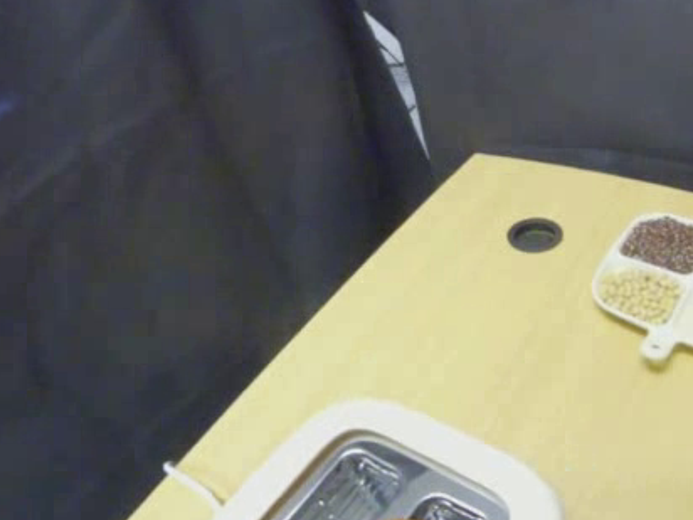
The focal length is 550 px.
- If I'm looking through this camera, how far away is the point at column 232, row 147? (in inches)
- About 23.5 in.
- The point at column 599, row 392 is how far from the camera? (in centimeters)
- I'd estimate 34.7 cm.
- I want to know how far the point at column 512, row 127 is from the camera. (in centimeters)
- Estimated at 64.1 cm.
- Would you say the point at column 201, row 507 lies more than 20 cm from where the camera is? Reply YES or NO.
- YES
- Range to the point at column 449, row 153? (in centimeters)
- Maybe 71.9 cm.
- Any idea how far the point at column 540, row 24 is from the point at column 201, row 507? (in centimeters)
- About 62.1 cm, straight-line.
